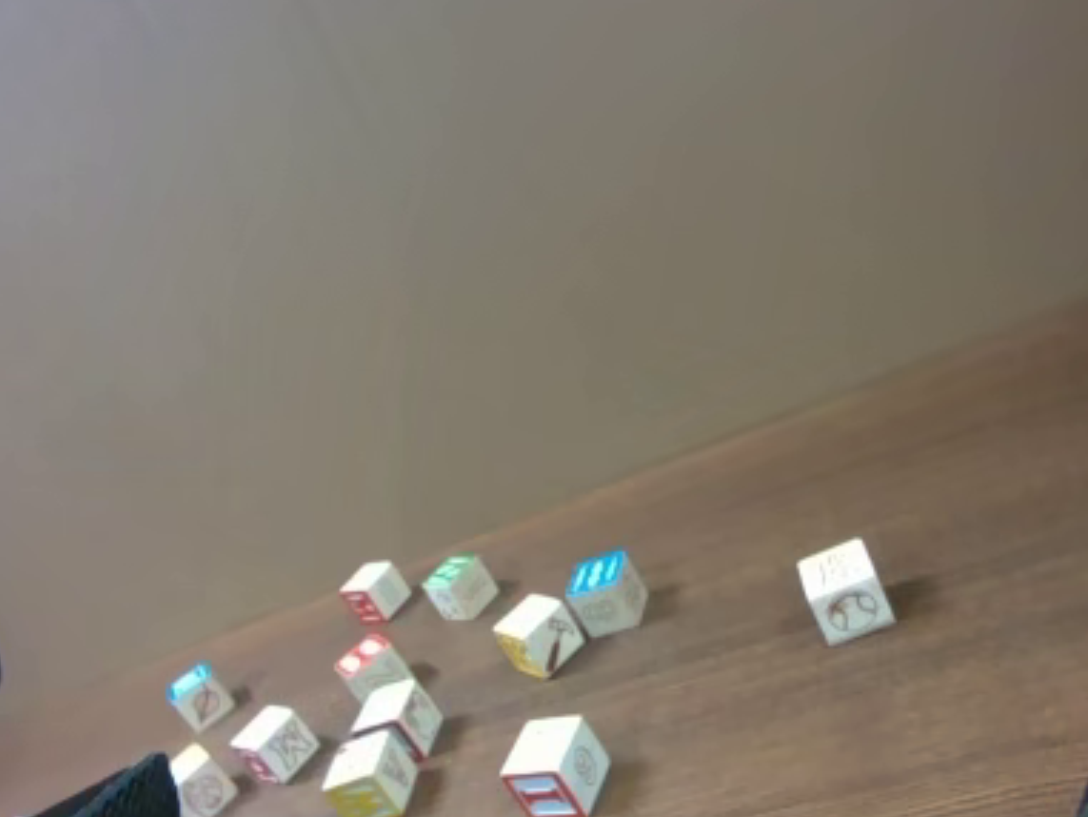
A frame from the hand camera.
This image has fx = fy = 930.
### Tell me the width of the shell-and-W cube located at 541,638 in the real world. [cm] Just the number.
3.8

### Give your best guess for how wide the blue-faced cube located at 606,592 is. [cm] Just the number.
3.5

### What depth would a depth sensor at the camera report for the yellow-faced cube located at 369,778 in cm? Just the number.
42.3

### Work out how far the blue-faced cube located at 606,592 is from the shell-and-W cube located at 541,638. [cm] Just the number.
4.1

